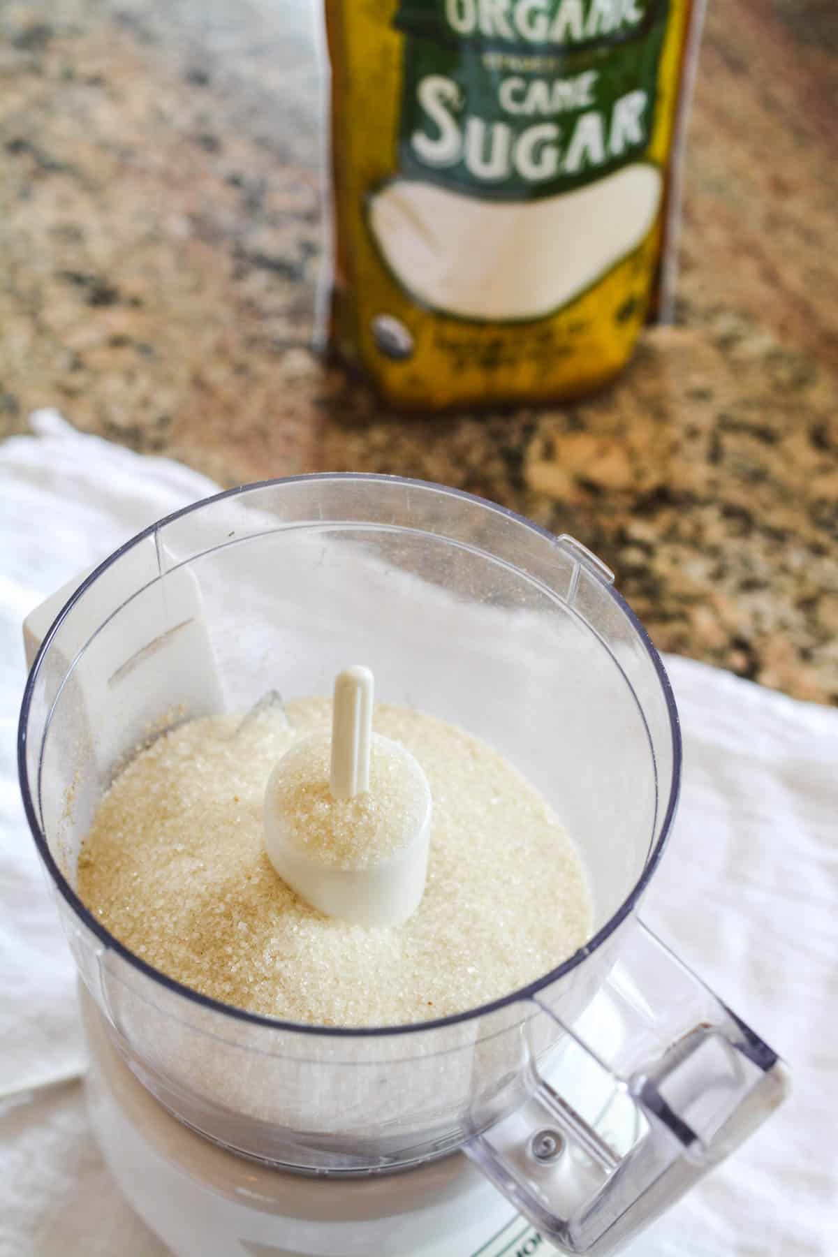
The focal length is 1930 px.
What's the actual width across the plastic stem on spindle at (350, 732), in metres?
approximately 0.008 m
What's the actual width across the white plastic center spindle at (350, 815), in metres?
approximately 0.035 m
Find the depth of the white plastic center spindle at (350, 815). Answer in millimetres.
approximately 407 mm
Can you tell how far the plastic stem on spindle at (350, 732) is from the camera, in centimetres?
approximately 39.2 cm
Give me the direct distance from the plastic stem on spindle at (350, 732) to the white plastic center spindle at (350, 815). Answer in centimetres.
approximately 2.4 cm
